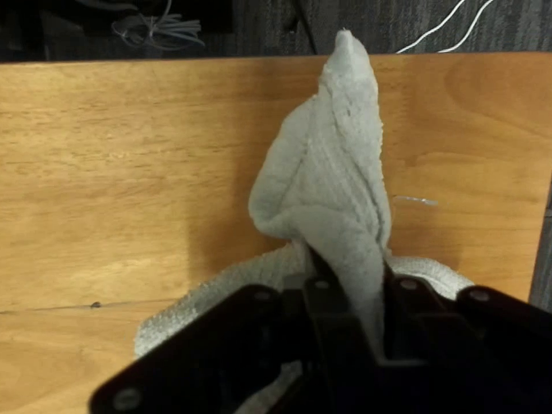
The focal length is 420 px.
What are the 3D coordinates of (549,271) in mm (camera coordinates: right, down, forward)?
(971, 228, 1523)

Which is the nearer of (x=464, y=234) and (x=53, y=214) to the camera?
(x=53, y=214)

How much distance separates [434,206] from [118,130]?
203mm

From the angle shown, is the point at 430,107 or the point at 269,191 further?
the point at 430,107

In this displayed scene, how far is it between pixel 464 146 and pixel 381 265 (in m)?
0.17

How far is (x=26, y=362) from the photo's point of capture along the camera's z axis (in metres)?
0.27

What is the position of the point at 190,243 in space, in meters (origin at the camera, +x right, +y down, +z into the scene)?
(-0.053, 0.023, 0.261)

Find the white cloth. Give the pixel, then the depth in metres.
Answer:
[335,167], 0.170 metres

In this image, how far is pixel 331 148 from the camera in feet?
0.57

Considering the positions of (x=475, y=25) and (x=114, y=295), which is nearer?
(x=114, y=295)

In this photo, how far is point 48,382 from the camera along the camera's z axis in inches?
10.78

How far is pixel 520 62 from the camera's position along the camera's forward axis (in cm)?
26.2

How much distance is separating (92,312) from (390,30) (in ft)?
3.81

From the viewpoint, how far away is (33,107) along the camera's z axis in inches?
8.83

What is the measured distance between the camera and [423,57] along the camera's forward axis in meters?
0.25

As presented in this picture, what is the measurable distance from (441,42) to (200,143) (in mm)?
1199

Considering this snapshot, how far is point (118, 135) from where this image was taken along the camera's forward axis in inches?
9.24

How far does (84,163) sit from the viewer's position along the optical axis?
0.777ft
